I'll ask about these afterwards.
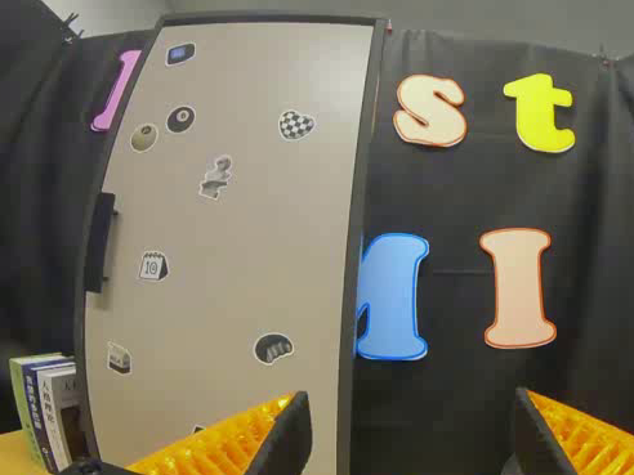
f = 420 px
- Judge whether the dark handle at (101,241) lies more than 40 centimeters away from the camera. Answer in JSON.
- {"value": true}
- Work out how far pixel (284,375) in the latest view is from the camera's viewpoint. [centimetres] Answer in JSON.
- {"value_cm": 49.2}
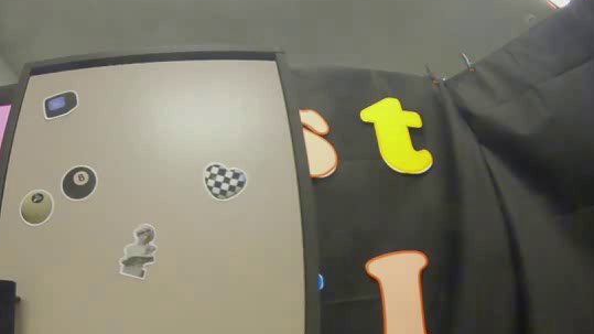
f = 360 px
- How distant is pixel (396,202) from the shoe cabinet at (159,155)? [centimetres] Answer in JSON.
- {"value_cm": 71.2}
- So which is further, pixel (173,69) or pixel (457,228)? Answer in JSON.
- {"value": "pixel (457,228)"}
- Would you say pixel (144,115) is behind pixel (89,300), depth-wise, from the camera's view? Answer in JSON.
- {"value": true}
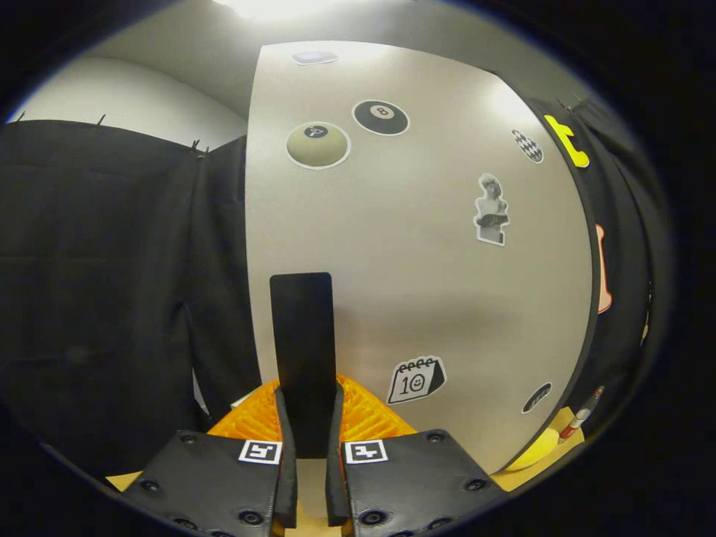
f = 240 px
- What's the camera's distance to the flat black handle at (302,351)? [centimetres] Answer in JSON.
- {"value_cm": 11.4}
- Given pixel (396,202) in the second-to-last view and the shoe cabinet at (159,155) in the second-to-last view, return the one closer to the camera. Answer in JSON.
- {"value": "shoe cabinet at (159,155) in the second-to-last view"}
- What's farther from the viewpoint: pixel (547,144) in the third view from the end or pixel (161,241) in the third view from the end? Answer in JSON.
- {"value": "pixel (547,144) in the third view from the end"}
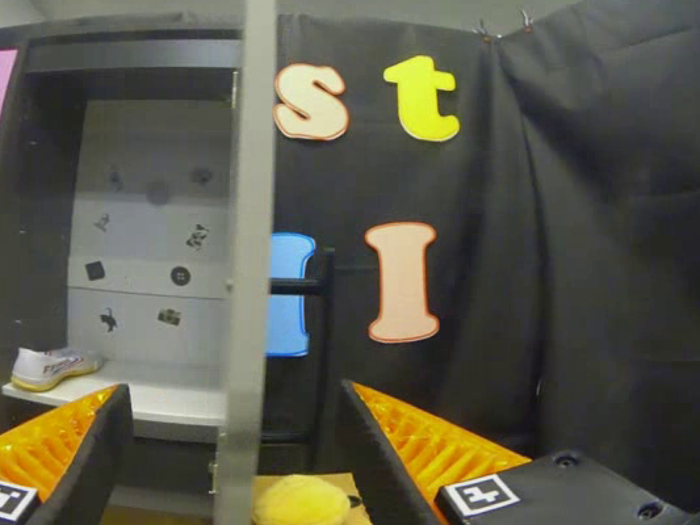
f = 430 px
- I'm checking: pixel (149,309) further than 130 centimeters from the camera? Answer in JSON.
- {"value": false}
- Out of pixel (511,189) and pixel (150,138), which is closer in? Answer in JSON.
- {"value": "pixel (150,138)"}
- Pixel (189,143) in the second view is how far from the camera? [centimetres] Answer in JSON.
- {"value_cm": 40.7}
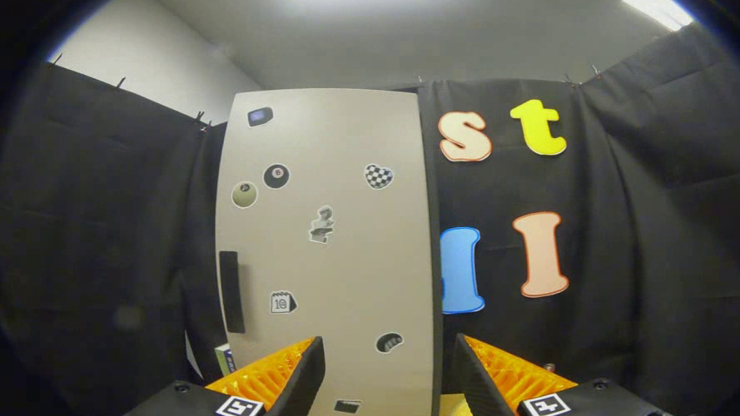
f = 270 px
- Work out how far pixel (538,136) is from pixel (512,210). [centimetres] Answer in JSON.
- {"value_cm": 28.2}
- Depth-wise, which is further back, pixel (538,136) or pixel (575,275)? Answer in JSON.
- {"value": "pixel (538,136)"}
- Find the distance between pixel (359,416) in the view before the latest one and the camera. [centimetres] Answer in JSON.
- {"value_cm": 13.1}
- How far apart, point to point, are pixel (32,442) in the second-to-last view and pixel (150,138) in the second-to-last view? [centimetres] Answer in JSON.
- {"value_cm": 74.6}
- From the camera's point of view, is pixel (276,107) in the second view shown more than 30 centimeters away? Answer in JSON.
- {"value": true}
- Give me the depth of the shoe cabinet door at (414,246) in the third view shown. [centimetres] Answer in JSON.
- {"value_cm": 15.6}
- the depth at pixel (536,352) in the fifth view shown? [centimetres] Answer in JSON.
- {"value_cm": 58.3}
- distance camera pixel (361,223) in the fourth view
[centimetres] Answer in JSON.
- {"value_cm": 80.4}
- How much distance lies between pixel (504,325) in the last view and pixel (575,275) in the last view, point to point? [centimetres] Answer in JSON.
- {"value_cm": 26.9}
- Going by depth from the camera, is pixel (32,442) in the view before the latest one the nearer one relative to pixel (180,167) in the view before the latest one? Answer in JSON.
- {"value": true}
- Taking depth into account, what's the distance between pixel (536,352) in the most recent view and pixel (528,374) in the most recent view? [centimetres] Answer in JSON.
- {"value_cm": 76.9}
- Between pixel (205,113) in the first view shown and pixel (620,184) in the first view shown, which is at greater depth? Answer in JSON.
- {"value": "pixel (620,184) in the first view shown"}
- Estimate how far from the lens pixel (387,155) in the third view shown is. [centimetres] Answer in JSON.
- {"value_cm": 15.9}
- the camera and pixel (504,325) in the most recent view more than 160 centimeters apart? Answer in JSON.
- {"value": false}
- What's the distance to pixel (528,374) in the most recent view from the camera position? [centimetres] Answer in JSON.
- {"value_cm": 7.9}
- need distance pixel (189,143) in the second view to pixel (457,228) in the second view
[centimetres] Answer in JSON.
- {"value_cm": 80.3}
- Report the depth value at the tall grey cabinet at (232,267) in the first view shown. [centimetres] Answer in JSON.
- {"value_cm": 51.8}
